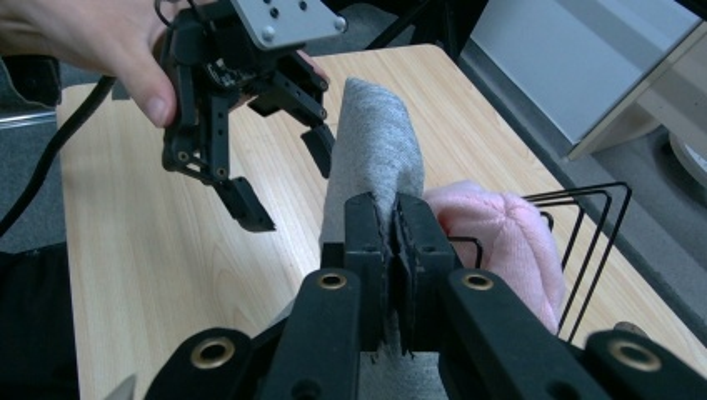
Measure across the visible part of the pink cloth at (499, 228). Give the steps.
True span ≈ 9.6 cm
Edge pixels: (452, 184), (564, 290)
Span in the image = √((564 − 452)² + (290 − 184)²) = 154 px
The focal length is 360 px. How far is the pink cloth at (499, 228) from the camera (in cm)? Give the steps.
Depth = focal length × true span / span in the image = 360 × 9.6 / 154 = 22.4 cm
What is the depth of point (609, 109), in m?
1.28
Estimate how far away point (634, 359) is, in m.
0.05
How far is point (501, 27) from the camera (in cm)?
157.8
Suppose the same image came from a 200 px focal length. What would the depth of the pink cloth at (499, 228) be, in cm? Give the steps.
Depth = focal length × true span / span in the image = 200 × 9.6 / 154 = 12.5 cm
